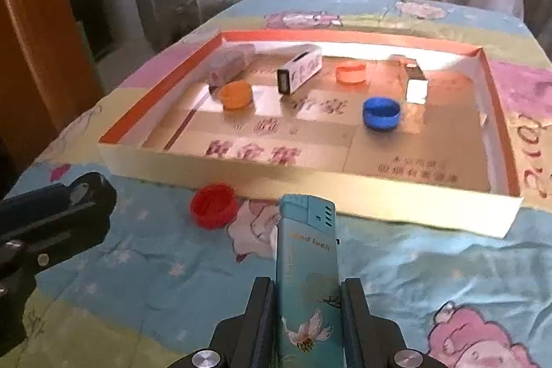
Operator: Is the breadth of the red cap @ (213, 208) smaller than 0.049 metres? (yes/no)
Robot: yes
Operator: Which is nearer to the camera, would you say: the red cap @ (213, 208) or the teal lighter?
Robot: teal lighter
Operator: What distance is there between the red cap @ (213, 208) and the teal lighter @ (309, 351), in meters? Just the number.
Robot: 0.145
